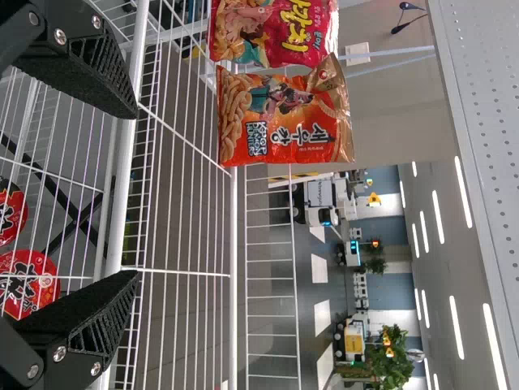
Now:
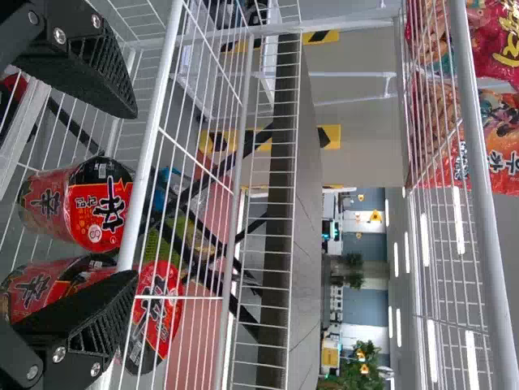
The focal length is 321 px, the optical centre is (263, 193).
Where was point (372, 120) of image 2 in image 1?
[376, 97]
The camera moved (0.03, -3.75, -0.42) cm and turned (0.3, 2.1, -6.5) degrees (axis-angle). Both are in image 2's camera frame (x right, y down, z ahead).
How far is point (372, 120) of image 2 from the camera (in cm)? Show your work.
In image 1: (376, 97)
Lens distortion: small
With the camera's turn undone = (376, 97) rotated by (-0.3, -2.1, 6.5) degrees = (373, 113)
Shift in y = 113 - 120 = -7 px, too small to triangulate
Depth: about 159.2 cm
